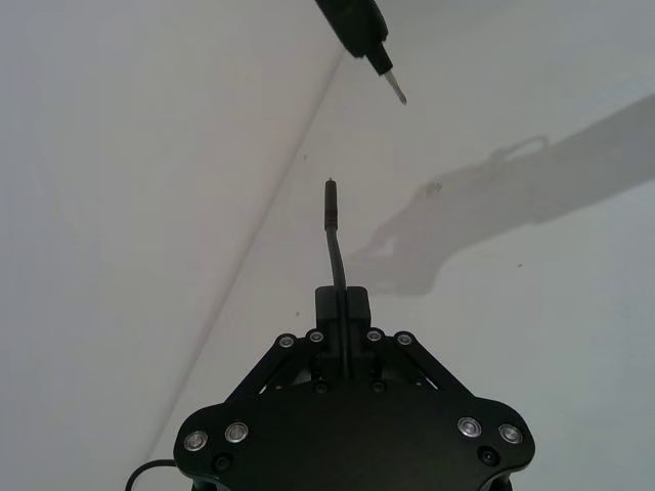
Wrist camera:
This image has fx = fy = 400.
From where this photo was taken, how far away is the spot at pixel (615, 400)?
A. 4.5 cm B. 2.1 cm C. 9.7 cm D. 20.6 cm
D
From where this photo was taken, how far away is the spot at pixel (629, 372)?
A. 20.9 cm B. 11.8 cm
A
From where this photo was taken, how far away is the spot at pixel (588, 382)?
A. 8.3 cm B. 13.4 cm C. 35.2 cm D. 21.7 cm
D
